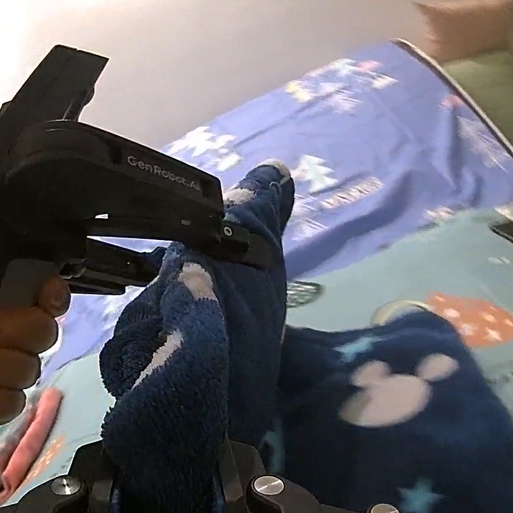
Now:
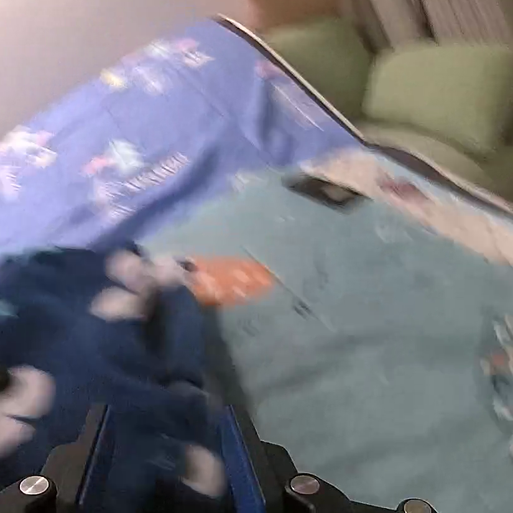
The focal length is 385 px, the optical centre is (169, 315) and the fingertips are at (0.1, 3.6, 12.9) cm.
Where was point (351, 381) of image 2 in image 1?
out of view
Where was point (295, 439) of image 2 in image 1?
out of view
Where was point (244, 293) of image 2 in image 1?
[497, 335]
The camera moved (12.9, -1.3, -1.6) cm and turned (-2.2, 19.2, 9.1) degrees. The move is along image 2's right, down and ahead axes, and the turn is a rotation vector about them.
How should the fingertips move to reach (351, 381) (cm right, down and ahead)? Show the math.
Same point in image 1: out of view, so can't triangulate
Depth ≈ 23.1 cm
Right of the camera ≈ 12.0 cm
Down from the camera ≈ 4.4 cm
Offset = (right, down, depth) − fingertips = (12.0, 4.4, 23.1) − (0.1, 3.6, 12.9) = (11.9, 0.8, 10.2) cm
Would closing now pinch that exact spot? no
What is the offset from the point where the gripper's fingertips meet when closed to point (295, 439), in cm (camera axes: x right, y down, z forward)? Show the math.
Same point in image 1: out of view, so can't triangulate
Depth ≈ 21.1 cm
Right of the camera ≈ 7.5 cm
Down from the camera ≈ 7.4 cm
Offset = (right, down, depth) − fingertips = (7.5, 7.4, 21.1) − (0.1, 3.6, 12.9) = (7.4, 3.8, 8.2) cm
Would closing now pinch that exact spot? no
